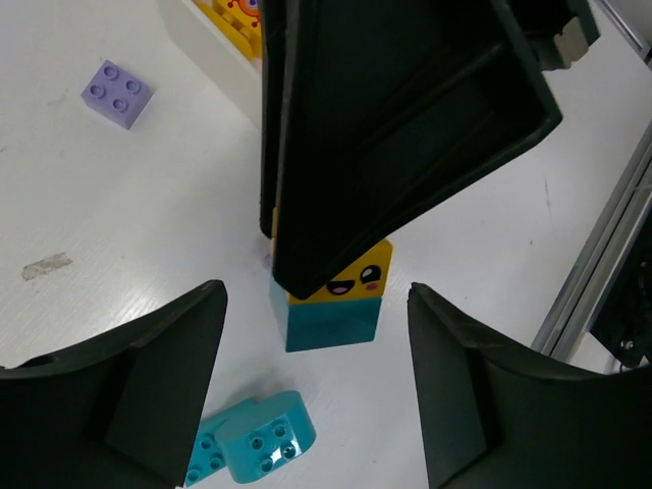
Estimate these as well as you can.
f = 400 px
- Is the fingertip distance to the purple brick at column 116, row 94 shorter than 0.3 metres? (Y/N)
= Y
